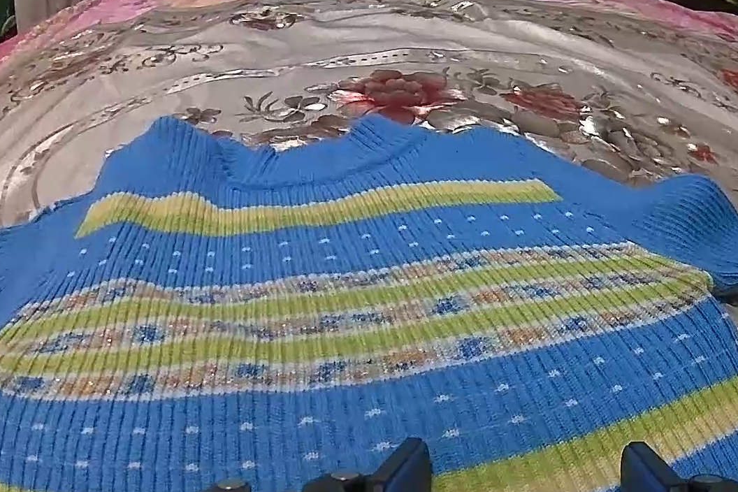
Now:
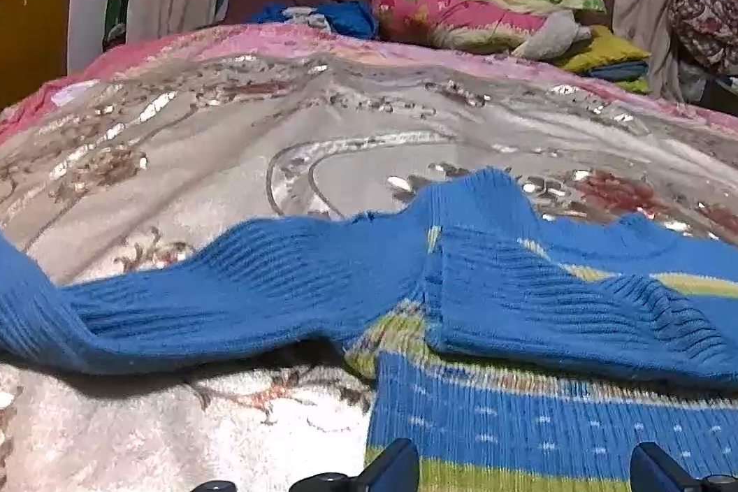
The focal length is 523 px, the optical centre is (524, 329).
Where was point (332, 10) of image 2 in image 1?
out of view
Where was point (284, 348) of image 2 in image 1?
out of view
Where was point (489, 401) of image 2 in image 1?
[48, 413]
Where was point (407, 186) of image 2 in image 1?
hidden
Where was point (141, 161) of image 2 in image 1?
out of view
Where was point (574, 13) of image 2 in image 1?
out of view
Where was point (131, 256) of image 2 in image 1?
out of view
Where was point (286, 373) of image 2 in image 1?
out of view
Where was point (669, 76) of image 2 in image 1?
out of view
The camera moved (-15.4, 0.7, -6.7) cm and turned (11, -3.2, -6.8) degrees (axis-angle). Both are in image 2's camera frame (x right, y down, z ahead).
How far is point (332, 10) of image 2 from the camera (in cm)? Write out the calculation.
In image 1: out of view, so can't triangulate
Depth by eye ~ 153.0 cm
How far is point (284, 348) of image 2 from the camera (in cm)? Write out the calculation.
In image 1: out of view, so can't triangulate
Depth by eye ~ 19.4 cm
